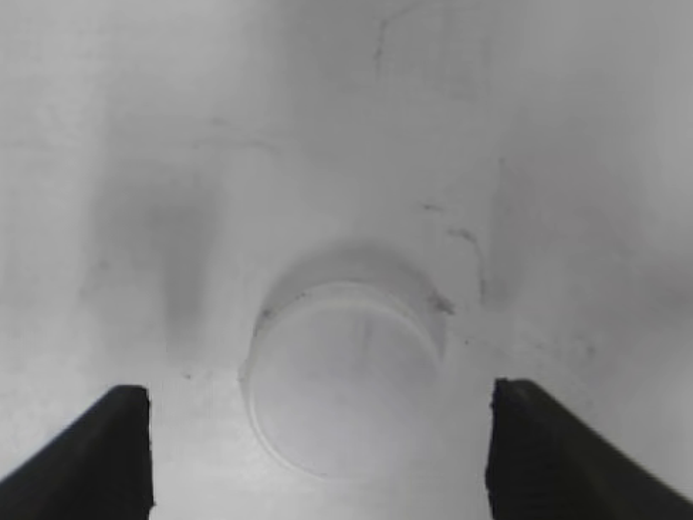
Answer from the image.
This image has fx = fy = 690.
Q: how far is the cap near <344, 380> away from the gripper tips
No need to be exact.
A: 2 centimeters
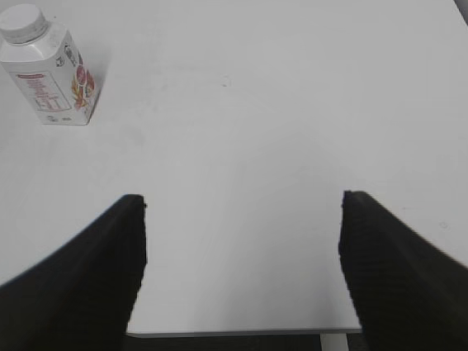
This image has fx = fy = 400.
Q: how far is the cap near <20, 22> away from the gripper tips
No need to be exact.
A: 34 centimeters
